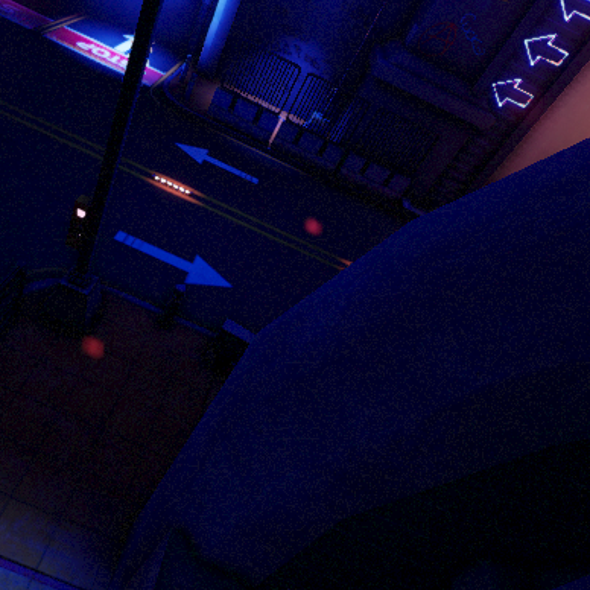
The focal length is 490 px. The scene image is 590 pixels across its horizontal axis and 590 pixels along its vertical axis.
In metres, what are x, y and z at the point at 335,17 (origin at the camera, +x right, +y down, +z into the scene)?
(1.43, -10.74, 18.89)

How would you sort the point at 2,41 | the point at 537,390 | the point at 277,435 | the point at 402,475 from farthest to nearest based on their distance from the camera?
the point at 2,41, the point at 277,435, the point at 402,475, the point at 537,390

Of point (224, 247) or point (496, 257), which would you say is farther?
point (224, 247)

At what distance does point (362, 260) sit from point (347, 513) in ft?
5.38

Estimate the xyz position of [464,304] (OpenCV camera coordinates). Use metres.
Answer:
(0.79, 0.04, 2.52)

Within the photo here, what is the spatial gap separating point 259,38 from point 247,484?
19.9 metres

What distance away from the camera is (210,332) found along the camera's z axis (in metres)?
9.70

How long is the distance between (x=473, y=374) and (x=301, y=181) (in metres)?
15.4

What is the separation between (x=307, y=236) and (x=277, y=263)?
7.08 feet

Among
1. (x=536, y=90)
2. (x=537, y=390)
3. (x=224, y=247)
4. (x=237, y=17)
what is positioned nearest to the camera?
(x=537, y=390)

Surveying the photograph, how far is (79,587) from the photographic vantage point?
18.6 ft

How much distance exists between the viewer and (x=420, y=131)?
711 inches

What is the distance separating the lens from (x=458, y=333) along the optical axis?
8.27ft

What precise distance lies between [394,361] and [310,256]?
37.2 feet

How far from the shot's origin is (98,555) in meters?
6.00

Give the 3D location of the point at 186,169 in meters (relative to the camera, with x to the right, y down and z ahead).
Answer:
(-3.33, -3.79, 14.19)

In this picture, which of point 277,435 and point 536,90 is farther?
point 536,90

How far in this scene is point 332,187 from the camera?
18.0 m

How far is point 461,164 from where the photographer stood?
62.7 ft

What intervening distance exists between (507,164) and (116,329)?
16.7 metres

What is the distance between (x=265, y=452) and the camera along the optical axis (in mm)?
3172

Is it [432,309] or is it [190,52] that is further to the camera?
[190,52]

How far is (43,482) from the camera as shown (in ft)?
20.4
